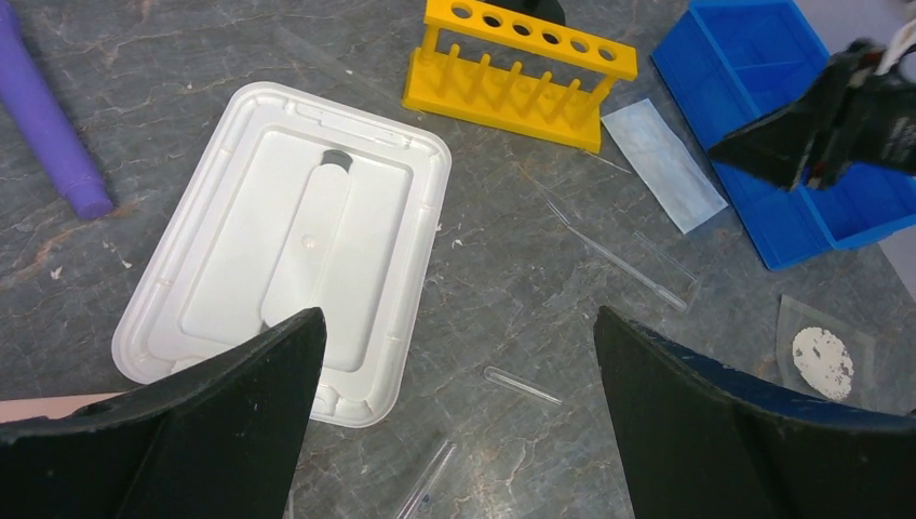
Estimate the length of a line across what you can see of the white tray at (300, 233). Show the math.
Actual size: about 22.1 cm
Edges: (169, 224), (422, 283)
Size in pixels = sqrt((422 - 169)^2 + (283 - 224)^2) = 260 px
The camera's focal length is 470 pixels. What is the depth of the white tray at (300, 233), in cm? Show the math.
Distance from the camera = focal length * actual size / size in pixels = 470 * 22.1 / 260 = 40.0 cm
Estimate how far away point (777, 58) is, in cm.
66.2
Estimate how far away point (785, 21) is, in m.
0.64
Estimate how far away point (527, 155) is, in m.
0.53
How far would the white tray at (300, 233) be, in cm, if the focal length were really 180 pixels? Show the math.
Distance from the camera = focal length * actual size / size in pixels = 180 * 22.1 / 260 = 15.3 cm
